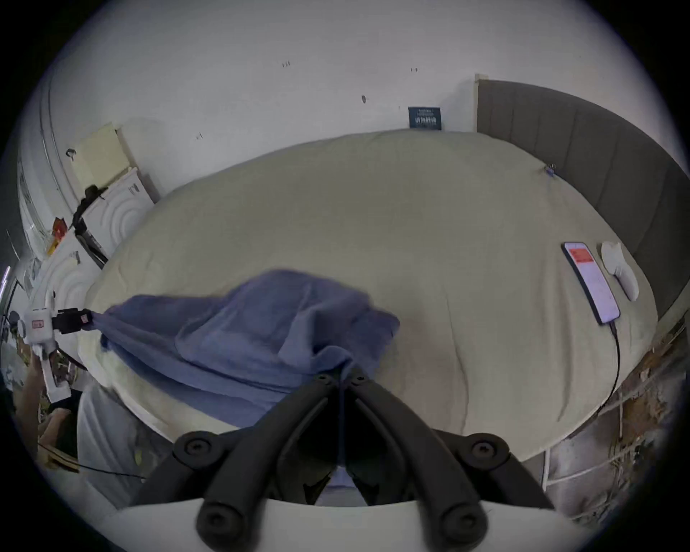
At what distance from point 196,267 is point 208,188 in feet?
2.156

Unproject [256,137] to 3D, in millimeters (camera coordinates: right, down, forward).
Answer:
(-498, -781, 903)

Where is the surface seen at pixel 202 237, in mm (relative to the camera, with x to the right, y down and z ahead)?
(-340, -94, 404)

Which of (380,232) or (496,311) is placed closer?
(496,311)

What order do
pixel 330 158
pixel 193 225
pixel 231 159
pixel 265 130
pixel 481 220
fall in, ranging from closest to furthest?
pixel 481 220 → pixel 193 225 → pixel 330 158 → pixel 265 130 → pixel 231 159

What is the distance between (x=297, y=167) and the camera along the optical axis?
58.7 cm

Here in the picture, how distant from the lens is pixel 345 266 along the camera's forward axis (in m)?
0.266

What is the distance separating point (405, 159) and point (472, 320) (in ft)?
1.541

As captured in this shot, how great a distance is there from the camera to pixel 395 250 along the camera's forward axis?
26.9 centimetres

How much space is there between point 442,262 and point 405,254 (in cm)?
5.0

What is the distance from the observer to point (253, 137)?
0.901m

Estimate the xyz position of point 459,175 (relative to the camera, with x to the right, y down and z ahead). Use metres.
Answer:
(0.261, -0.229, 0.381)

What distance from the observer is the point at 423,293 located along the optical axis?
22.1 cm

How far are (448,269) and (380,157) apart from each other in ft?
1.444

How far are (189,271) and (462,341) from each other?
452 mm

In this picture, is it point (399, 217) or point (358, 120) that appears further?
point (358, 120)

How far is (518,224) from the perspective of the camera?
25.5 cm

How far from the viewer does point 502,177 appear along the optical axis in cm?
35.2

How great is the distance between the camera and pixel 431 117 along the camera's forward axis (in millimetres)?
800

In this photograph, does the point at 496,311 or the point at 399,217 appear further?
the point at 399,217

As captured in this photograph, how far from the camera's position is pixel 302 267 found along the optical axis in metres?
0.277

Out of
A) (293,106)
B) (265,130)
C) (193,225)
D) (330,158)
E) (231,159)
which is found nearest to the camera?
(193,225)

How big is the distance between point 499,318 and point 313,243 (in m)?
0.270
